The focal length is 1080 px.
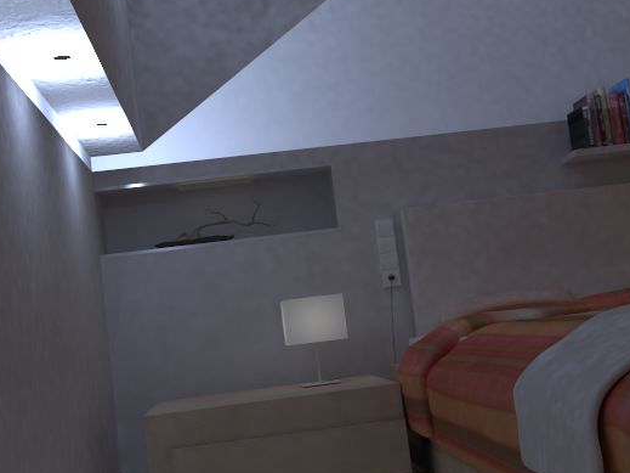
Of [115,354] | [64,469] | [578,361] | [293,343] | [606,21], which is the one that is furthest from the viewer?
[606,21]

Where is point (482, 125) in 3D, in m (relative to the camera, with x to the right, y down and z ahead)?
(0.73, -0.48, 4.70)

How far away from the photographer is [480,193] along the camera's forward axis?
184 inches

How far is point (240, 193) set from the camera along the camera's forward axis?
16.1 ft

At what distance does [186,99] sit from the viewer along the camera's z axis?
4.61 metres

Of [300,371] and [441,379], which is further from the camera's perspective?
[300,371]

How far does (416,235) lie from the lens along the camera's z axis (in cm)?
453

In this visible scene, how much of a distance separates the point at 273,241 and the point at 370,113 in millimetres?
699

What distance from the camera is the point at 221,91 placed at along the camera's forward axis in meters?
4.63

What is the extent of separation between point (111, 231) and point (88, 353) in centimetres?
111

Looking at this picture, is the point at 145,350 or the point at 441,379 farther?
the point at 145,350

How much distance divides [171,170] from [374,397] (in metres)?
1.50

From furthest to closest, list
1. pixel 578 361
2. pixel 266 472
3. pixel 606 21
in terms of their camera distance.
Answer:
pixel 606 21 → pixel 266 472 → pixel 578 361

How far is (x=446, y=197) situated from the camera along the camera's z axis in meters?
4.66

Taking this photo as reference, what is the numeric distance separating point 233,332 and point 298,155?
80cm

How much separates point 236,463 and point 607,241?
196 centimetres

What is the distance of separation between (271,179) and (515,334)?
7.55ft

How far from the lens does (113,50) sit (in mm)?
3605

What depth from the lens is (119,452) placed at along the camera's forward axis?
4.44 meters

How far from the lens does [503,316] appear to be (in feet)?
11.6

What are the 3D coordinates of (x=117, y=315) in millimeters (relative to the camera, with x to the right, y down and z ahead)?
(-825, 328, 4503)

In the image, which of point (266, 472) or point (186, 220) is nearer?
point (266, 472)

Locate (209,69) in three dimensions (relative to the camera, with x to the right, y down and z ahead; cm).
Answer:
(-46, -72, 463)
